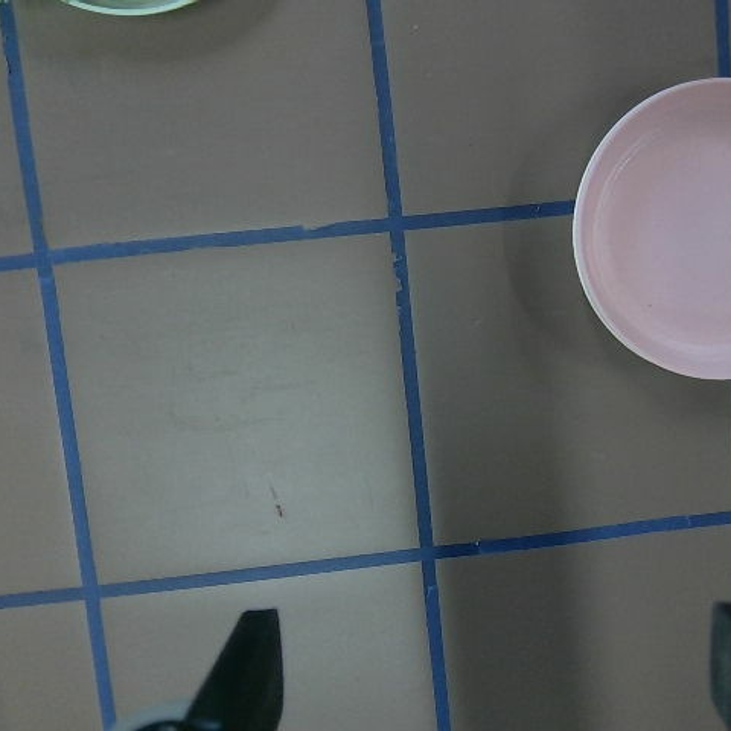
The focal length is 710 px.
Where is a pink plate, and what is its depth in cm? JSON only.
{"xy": [722, 224], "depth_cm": 50.5}
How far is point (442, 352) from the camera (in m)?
0.508
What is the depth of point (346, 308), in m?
0.501
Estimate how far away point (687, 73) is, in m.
0.500
